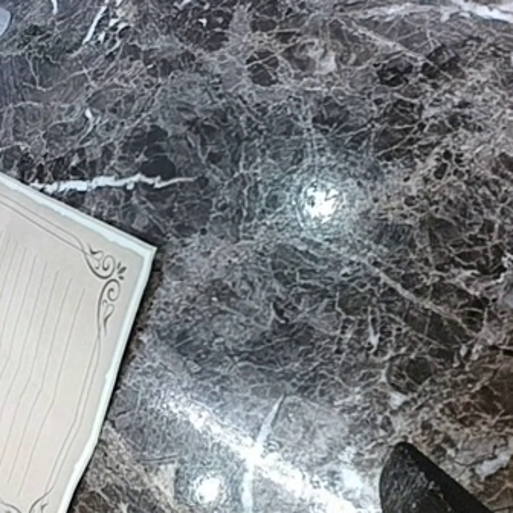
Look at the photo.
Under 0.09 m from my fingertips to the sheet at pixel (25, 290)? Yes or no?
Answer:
no
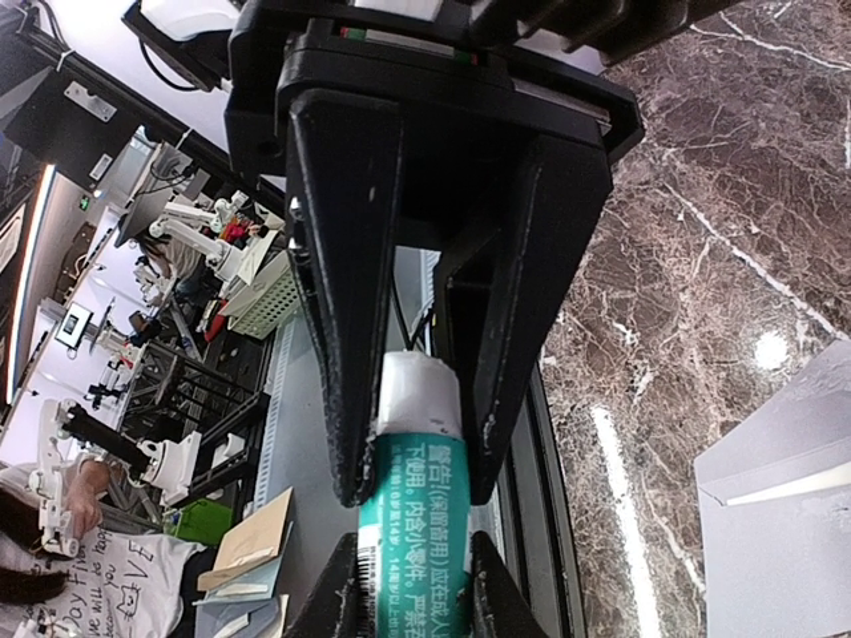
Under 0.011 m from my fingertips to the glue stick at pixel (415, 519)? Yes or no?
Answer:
no
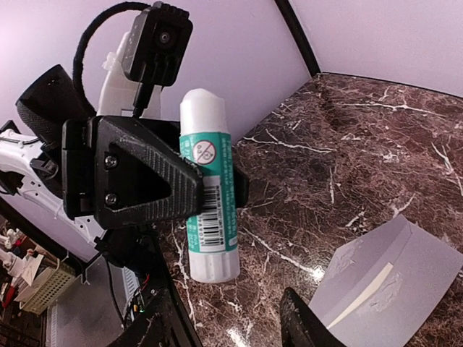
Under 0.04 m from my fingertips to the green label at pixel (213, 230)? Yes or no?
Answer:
yes
